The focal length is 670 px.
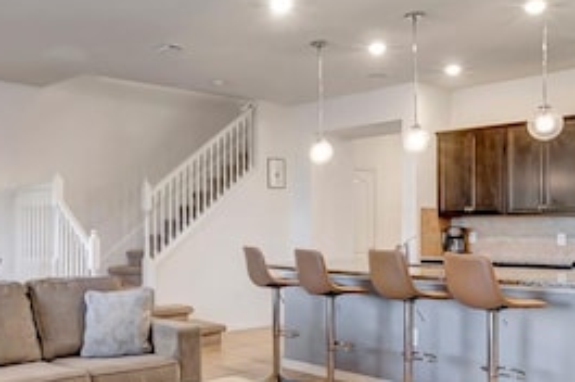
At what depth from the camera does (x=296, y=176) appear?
8.63 meters

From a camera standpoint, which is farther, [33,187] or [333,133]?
[333,133]

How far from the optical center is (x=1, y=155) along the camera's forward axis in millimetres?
6883

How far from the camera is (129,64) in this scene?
6.17 m

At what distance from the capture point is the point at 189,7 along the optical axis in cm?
461

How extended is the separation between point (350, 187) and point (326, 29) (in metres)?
3.93

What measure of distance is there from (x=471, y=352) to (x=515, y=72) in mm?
3312

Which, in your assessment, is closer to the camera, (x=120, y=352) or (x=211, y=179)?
(x=120, y=352)

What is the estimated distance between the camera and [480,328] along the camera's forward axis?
4775 mm

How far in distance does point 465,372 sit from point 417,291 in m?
0.78

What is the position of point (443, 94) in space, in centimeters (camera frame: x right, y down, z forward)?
(172, -109, 776)

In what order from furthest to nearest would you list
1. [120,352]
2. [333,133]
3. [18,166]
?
[333,133] → [18,166] → [120,352]

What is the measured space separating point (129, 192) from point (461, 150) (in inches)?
159

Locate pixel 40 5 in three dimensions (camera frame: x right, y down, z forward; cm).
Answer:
(-171, -128, 444)

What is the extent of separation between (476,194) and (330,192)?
6.38ft

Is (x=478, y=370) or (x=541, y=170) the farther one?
(x=541, y=170)

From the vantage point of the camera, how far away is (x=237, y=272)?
26.0 ft

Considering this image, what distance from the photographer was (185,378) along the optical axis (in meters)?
4.10

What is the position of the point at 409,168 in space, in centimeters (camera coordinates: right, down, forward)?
(130, -26, 756)

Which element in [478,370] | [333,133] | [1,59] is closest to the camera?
[478,370]

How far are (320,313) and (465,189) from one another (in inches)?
100

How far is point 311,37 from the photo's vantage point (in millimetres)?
5466

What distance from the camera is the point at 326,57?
6.10 m
